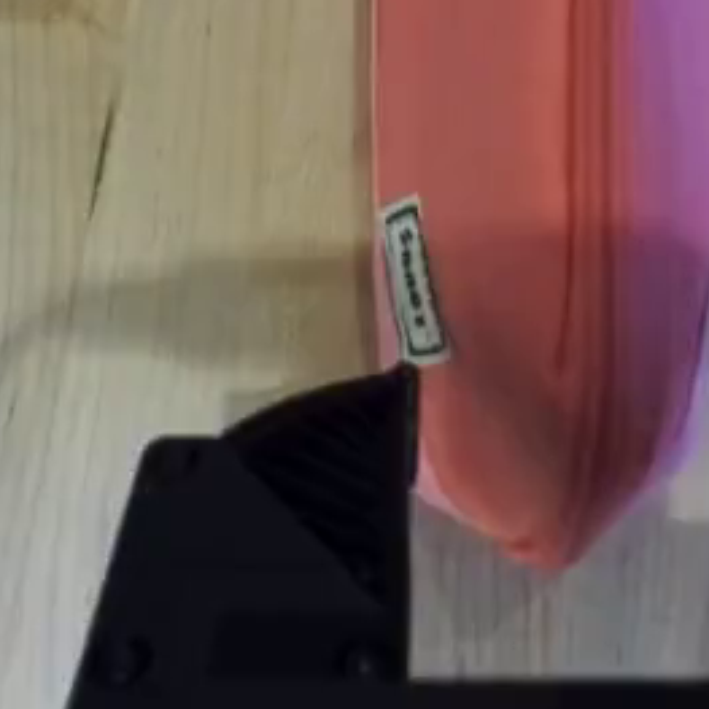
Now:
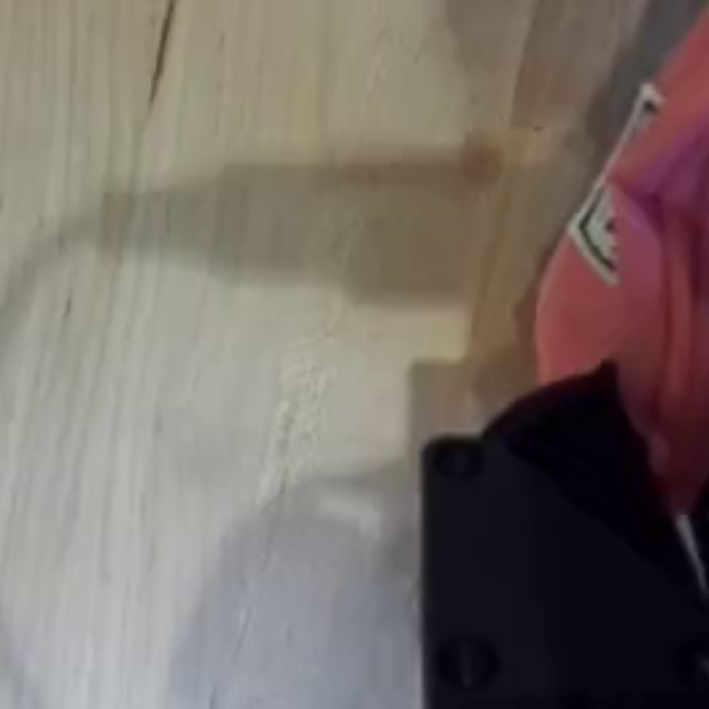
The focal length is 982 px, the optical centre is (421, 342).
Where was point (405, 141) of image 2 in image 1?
[335, 239]
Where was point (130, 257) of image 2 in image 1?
[72, 358]
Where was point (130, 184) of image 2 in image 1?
[71, 289]
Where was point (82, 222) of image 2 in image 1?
[26, 325]
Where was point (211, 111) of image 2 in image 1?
[149, 217]
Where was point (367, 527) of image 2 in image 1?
hidden
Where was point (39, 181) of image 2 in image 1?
out of view
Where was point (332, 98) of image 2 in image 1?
[265, 201]
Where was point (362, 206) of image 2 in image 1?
[296, 301]
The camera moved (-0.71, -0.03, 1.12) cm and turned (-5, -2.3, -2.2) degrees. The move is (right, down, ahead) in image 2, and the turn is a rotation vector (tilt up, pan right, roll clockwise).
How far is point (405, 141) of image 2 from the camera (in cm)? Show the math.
Same point in image 1: (335, 239)
Lens distortion: small
Corrected for the turn = (335, 239) rotated by (5, 2.3, 2.2) degrees = (379, 149)
Disparity in x = 379 − 405 = -26 px
Pixels from centre = 379 − 421 = -42 px
Depth = (focal length × move right − pixels from centre × move ahead) / disparity = (982 × (-0.71) − (-42) × 1.12) / (-26) = (-697.22 − (-47.04)) / (-26) = -650.18 / (-26) = 25.0 cm
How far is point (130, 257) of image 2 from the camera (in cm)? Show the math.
Same point in image 1: (72, 358)
Lens distortion: small
Corrected for the turn = (72, 358) rotated by (5, 2.3, 2.2) degrees = (116, 260)
Disparity in x = 116 − 130 = -14 px
Pixels from centre = 116 − 421 = -305 px
Depth = (focal length × move right − pixels from centre × move ahead) / disparity = (982 × (-0.71) − (-305) × 1.12) / (-14) = (-697.22 − (-341.6)) / (-14) = -355.62 / (-14) = 25.4 cm
